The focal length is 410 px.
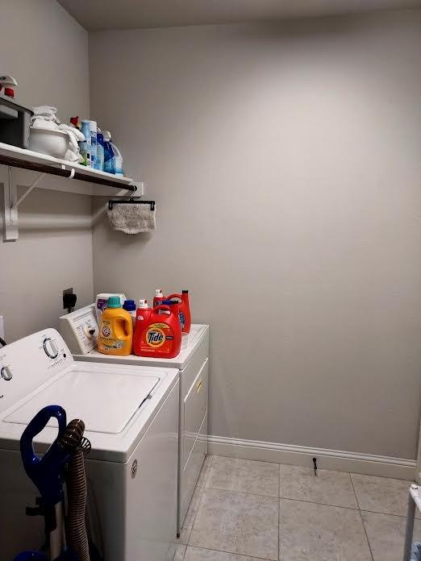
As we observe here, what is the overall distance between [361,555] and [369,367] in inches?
37.3

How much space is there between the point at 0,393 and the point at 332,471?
197cm

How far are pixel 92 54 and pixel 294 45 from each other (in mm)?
1164

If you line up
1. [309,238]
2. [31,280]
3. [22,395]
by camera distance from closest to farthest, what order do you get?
[22,395], [31,280], [309,238]

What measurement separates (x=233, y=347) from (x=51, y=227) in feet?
4.07

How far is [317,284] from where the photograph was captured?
2.40 m

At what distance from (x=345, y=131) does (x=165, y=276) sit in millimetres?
1316

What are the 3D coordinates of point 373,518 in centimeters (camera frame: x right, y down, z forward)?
(82, 121, 210)

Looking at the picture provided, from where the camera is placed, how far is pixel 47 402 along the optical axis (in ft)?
4.68

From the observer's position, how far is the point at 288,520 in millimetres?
2076

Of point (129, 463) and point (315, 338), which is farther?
point (315, 338)

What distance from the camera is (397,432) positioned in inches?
95.7

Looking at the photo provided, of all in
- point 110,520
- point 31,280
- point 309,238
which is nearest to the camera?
point 110,520

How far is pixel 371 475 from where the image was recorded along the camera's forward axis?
2.46 metres

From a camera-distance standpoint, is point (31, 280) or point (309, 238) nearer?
point (31, 280)

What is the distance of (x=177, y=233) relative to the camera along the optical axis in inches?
98.3

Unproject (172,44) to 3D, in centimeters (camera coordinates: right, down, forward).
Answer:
(-22, -134, 236)

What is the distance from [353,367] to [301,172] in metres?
1.17

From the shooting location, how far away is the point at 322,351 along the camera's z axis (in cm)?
245

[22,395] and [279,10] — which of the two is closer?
[22,395]

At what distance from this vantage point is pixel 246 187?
2402 mm

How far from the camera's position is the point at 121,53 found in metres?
2.41

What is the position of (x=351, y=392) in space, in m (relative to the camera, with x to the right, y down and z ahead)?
(0.83, 0.66, 2.45)
